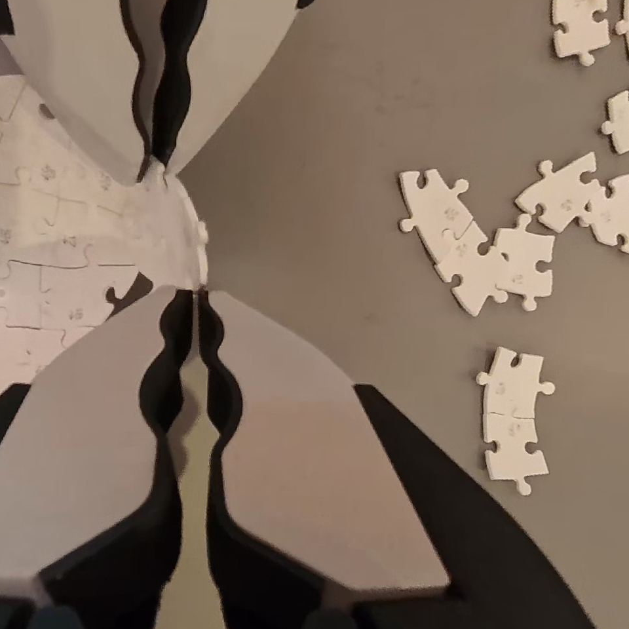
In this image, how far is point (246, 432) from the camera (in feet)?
0.274

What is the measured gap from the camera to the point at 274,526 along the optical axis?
69 mm

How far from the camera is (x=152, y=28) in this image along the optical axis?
198mm

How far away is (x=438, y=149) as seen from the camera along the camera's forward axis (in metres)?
0.247

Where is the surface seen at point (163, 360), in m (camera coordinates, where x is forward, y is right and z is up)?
(0.096, -0.030, -0.009)

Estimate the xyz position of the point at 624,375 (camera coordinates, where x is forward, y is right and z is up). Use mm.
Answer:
(287, 138, -30)

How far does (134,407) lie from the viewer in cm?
8.3

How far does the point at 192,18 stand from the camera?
0.109m

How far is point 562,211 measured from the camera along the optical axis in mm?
269

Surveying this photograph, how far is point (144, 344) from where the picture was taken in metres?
0.099

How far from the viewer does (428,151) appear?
24.6cm
